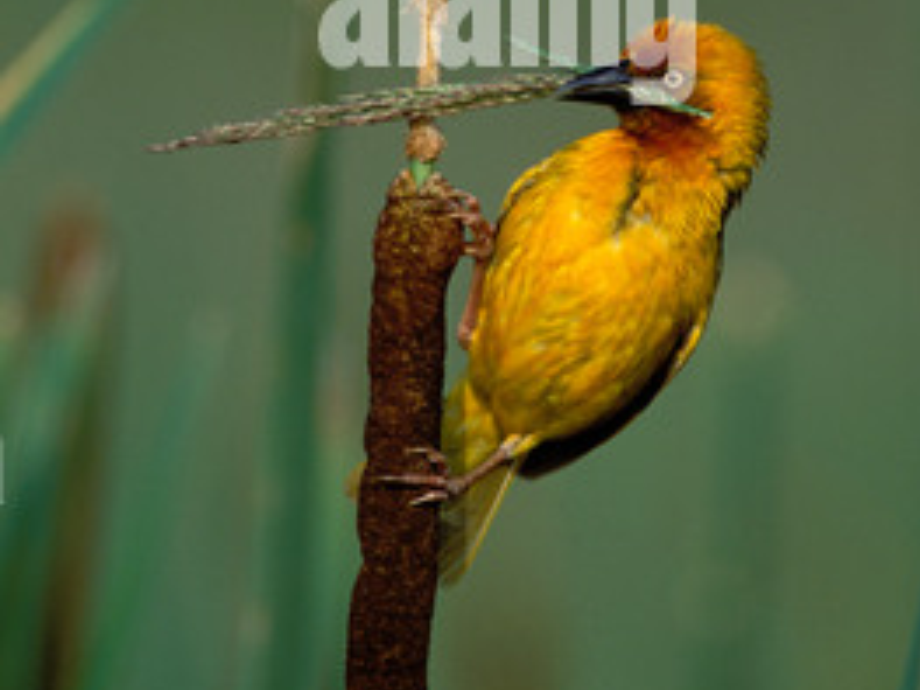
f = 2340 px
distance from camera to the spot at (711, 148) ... 81 cm
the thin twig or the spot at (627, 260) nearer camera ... the thin twig
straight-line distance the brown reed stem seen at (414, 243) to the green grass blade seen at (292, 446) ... 10 cm
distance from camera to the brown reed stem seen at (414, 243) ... 61 cm
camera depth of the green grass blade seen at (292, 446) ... 67 cm
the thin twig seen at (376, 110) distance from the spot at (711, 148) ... 23 cm
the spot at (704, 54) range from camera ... 79 cm
